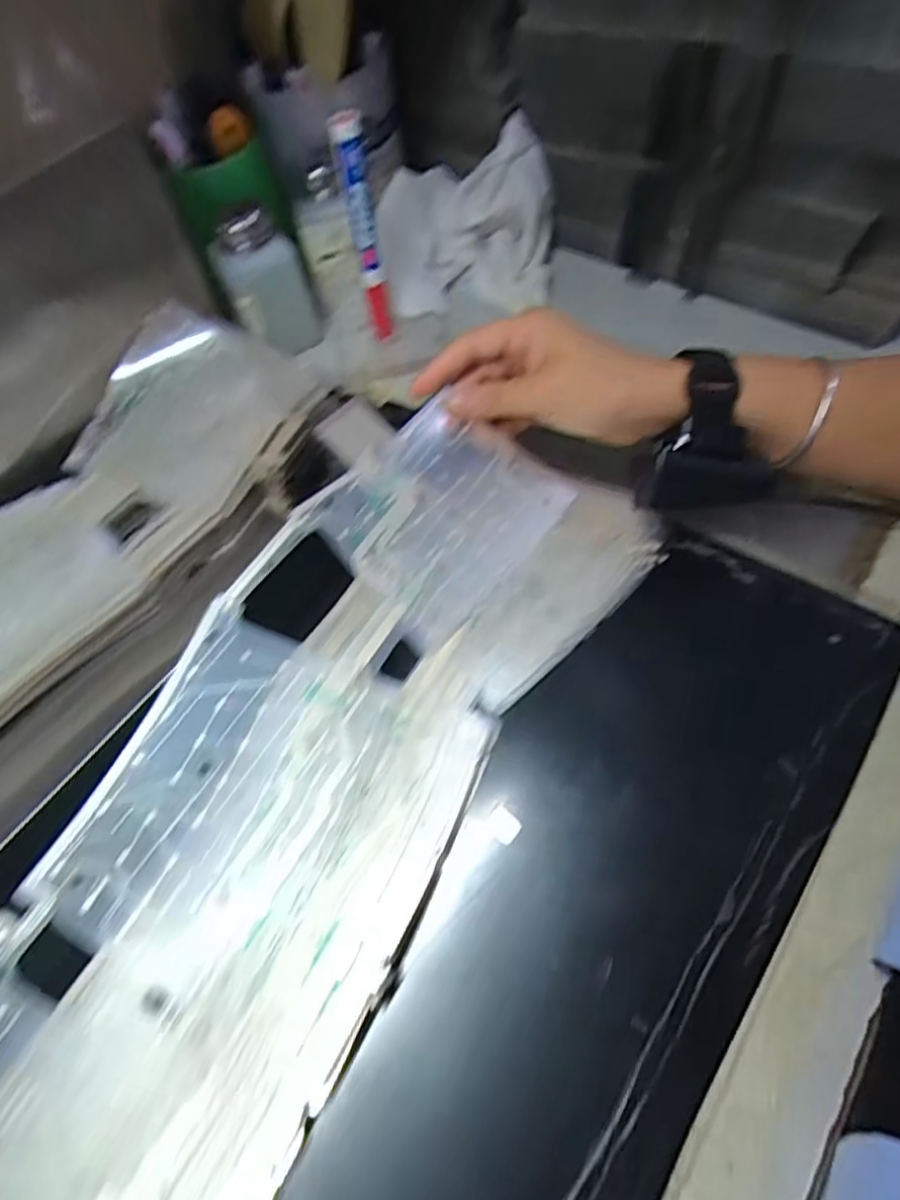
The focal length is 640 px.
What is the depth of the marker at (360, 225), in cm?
44.2
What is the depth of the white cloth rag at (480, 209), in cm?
48.1
